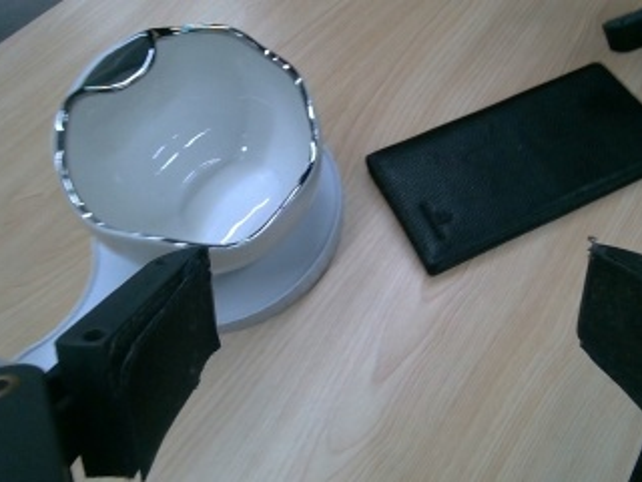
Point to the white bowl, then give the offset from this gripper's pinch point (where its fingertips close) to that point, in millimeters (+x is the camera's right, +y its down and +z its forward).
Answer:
(187, 129), offset (-101, -78, 168)

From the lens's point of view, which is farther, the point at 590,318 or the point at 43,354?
the point at 43,354

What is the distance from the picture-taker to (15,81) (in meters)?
0.402

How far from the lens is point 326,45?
0.372 metres

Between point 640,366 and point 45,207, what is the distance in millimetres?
369

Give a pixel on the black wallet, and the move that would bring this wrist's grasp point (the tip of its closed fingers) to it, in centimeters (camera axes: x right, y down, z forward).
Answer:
[438, 213], offset (5.6, -2.4, 15.2)

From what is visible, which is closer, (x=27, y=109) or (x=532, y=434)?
(x=532, y=434)

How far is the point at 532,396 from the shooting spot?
0.739 feet

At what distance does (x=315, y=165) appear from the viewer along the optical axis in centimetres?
23.3

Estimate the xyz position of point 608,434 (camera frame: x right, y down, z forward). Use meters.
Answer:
(0.147, 0.099, 0.212)

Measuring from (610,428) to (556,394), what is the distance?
2.9 cm

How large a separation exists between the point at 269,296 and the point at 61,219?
6.92 inches

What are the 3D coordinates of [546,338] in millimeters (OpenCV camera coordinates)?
(128, 55, 238)

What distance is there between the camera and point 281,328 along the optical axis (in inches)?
10.39

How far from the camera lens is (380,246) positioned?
27.9 cm

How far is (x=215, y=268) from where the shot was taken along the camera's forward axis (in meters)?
0.224

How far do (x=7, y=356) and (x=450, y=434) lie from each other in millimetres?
270

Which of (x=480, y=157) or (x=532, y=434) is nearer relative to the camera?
(x=532, y=434)

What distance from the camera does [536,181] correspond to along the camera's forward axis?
0.267 metres
